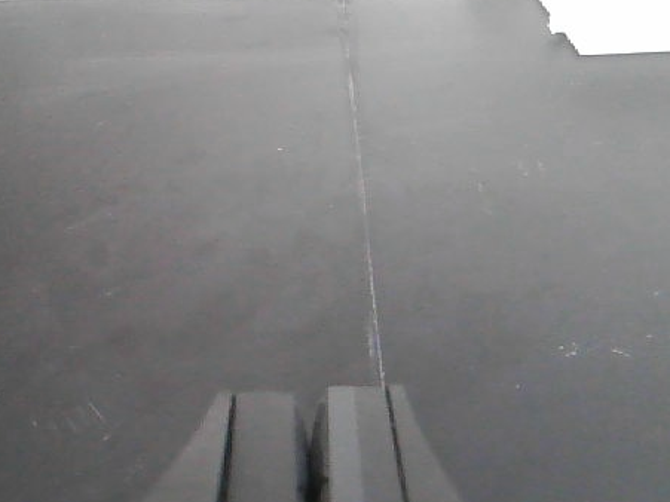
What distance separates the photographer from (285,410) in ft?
0.358

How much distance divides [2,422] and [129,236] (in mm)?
135

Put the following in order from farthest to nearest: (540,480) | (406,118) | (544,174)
(406,118) → (544,174) → (540,480)

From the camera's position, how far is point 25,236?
405mm

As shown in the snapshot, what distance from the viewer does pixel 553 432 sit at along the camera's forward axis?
287 millimetres

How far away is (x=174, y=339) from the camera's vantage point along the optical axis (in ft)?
1.096

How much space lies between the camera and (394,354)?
32.3 cm

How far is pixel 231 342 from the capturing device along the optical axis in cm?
33.1

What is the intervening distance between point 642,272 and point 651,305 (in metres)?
0.024

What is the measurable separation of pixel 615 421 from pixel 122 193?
0.297 m

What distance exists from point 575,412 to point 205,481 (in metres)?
0.236

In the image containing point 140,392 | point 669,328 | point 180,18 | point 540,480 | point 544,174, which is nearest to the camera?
point 540,480

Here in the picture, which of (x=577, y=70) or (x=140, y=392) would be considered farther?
(x=577, y=70)

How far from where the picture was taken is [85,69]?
60.1 cm

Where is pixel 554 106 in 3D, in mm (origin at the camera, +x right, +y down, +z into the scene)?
(153, -101, 519)

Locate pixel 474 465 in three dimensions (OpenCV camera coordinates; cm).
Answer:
(5.2, 8.0, 27.5)

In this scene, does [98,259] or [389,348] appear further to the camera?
[98,259]

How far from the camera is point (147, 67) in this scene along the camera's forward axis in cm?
60.0

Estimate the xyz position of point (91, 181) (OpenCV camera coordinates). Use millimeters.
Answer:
(-151, -43, 451)

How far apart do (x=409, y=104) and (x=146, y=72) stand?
219 millimetres

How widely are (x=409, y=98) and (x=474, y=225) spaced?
0.548ft

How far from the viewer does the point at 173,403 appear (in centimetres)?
30.2

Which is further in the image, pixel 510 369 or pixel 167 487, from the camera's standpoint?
pixel 510 369
